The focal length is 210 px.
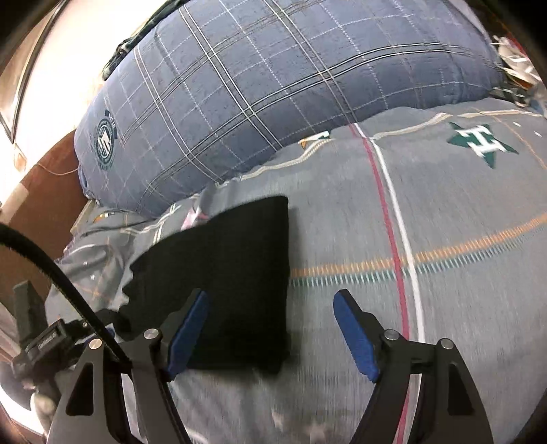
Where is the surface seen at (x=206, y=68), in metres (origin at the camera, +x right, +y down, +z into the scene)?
(-0.117, -0.309, 0.294)

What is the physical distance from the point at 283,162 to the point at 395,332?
28.6cm

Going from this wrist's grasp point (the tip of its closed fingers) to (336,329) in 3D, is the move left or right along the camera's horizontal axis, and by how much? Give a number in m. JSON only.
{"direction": "right", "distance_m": 0.045}

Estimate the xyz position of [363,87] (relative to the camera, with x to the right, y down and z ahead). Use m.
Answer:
(0.159, -0.242, 0.264)

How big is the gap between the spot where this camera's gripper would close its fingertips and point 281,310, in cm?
2.2

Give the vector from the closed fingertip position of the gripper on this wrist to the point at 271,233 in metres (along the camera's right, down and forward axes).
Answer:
(0.001, -0.036, 0.045)

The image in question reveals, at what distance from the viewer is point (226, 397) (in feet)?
0.416

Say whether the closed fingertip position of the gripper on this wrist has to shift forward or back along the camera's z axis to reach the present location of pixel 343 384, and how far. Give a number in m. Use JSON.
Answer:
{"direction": "back", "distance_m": 0.029}

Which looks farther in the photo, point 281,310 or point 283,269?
point 283,269

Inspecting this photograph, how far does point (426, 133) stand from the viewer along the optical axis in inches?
7.07

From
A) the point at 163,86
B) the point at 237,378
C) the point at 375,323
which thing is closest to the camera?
the point at 375,323

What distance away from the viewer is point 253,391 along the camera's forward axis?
0.123 m

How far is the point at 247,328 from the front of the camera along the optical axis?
0.410ft

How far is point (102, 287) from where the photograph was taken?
370 millimetres

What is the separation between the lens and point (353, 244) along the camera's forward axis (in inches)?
6.38

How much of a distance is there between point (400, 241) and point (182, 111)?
42.6 cm

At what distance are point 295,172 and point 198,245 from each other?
0.160m

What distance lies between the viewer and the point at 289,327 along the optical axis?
14.7 centimetres

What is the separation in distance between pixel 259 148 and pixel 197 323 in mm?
344

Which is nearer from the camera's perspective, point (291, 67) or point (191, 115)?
point (291, 67)

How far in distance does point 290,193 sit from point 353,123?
198 millimetres

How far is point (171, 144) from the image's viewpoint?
388 millimetres

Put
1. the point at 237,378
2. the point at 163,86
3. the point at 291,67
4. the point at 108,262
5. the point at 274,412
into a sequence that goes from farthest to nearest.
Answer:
the point at 108,262 → the point at 163,86 → the point at 291,67 → the point at 237,378 → the point at 274,412

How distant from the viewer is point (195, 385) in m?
0.144

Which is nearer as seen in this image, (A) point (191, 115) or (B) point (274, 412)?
(B) point (274, 412)

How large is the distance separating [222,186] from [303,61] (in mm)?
274

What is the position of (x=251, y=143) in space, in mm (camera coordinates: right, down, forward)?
(-33, -165, 367)
